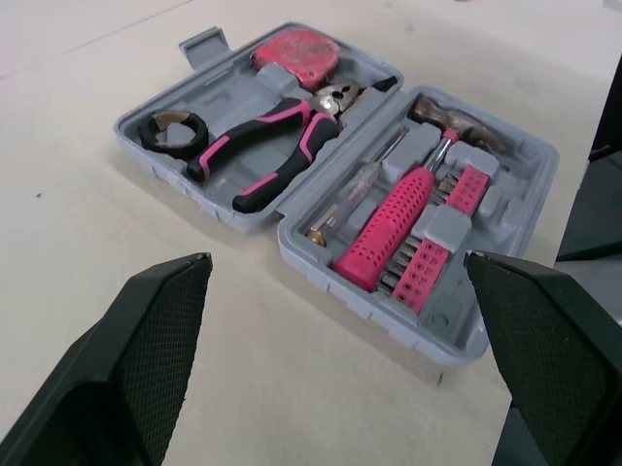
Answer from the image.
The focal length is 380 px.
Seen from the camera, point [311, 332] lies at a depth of 0.19 metres.
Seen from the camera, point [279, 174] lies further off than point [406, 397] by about 0.05 metres.
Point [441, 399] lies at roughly 0.18 metres from the camera.
